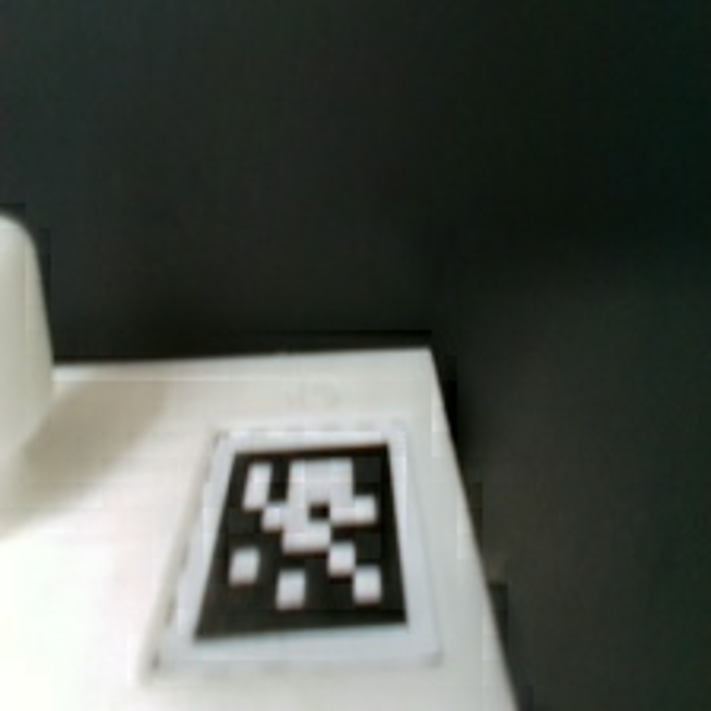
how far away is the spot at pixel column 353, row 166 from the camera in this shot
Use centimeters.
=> 8.1 centimeters.
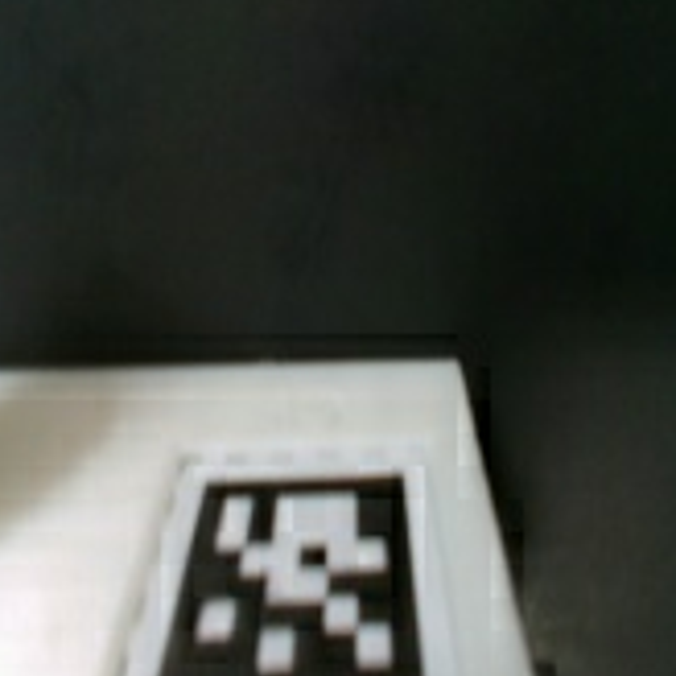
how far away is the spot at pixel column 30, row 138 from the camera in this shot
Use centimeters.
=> 7.7 centimeters.
